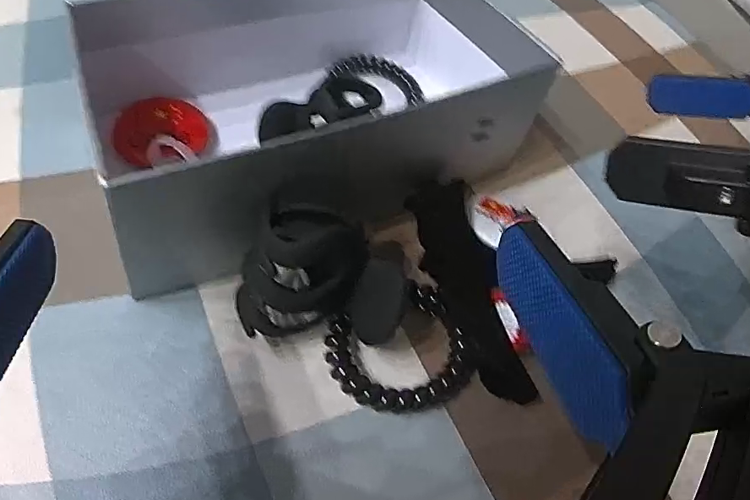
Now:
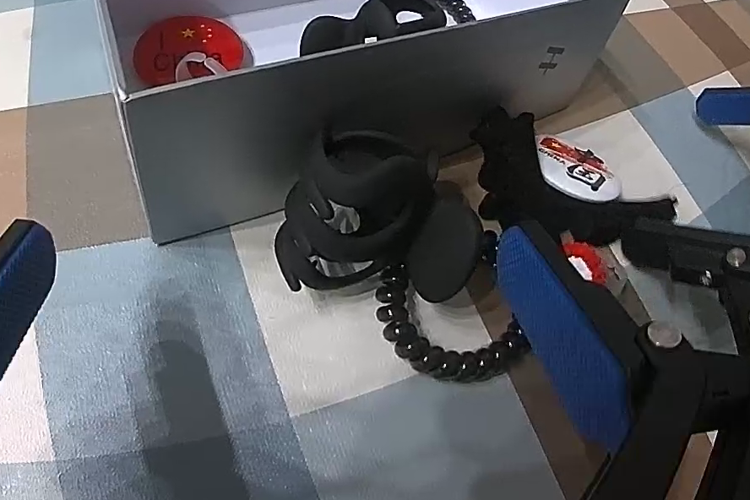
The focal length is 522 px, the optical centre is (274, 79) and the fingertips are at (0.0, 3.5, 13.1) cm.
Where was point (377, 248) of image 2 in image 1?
[316, 302]
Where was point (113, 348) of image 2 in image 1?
[99, 386]
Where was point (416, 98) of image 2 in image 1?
[356, 174]
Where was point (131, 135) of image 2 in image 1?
[111, 208]
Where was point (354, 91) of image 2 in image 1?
[299, 172]
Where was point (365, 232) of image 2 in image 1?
[310, 288]
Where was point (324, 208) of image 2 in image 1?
[271, 269]
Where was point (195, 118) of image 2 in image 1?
[165, 195]
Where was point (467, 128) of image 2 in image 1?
[402, 197]
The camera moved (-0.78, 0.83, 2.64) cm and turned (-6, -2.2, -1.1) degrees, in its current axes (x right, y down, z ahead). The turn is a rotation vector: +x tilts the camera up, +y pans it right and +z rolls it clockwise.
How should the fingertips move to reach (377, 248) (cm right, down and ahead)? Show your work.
Match in image 1: (316, 302)
Lens distortion: large, but it has little effect on this depth
With the camera's turn undone = (316, 302) rotated by (6, 2.2, 1.1) degrees = (331, 241)
Shift in x = 331 − 377 = -46 px
Pixels from centre = 331 − 274 = 57 px
Depth = (focal length × move right − pixels from centre × move ahead) / shift = (522 × (-0.78) − 57 × 2.64) / (-46) = (-407.16 − 150.48) / (-46) = -557.64 / (-46) = 12.1 cm
Right of the camera ≈ 2.5 cm
Down from the camera ≈ 4.1 cm
From the fingertips = (right, down, depth) − fingertips = (2.5, 4.1, 12.1) − (0.0, 3.5, 13.1) = (2.5, 0.6, -1.0) cm
Between the fingers? maybe
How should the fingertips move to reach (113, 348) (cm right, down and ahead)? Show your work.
Match in image 1: (99, 386)
Lens distortion: too large to triangulate
Depth ≈ 12.5 cm
Right of the camera ≈ -4.4 cm
Down from the camera ≈ 7.4 cm
From the fingertips = (right, down, depth) − fingertips = (-4.4, 7.4, 12.5) − (0.0, 3.5, 13.1) = (-4.4, 3.9, -0.6) cm
Between the fingers? no
